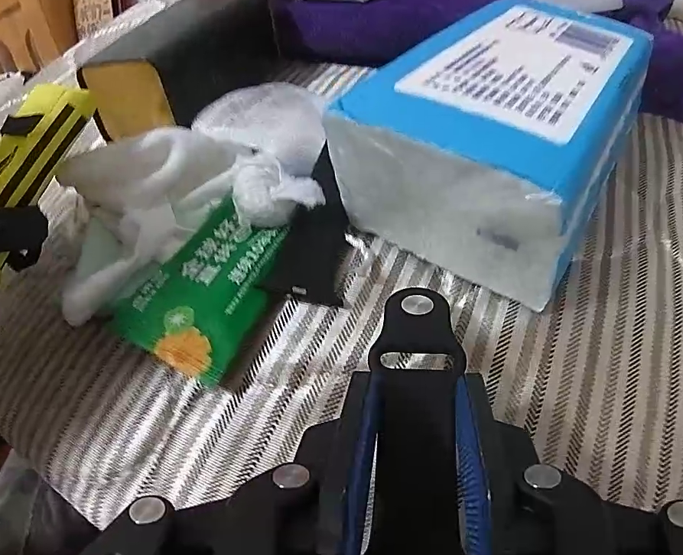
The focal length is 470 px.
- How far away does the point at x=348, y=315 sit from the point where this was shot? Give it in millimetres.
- Looking through the camera, the point at x=348, y=315 is about 174 millimetres away.
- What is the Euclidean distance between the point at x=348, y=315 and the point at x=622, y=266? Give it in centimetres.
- The 3D distance between the point at x=348, y=315 and the point at x=622, y=266 comes to 11.1 centimetres.
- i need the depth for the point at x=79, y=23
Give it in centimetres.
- The point at x=79, y=23 has a depth from the camera of 83.1 centimetres.
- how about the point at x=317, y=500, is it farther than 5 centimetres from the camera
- yes
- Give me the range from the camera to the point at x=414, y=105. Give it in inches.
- Seen from the camera, the point at x=414, y=105 lies at a depth of 5.8 inches.
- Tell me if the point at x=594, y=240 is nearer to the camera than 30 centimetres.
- yes
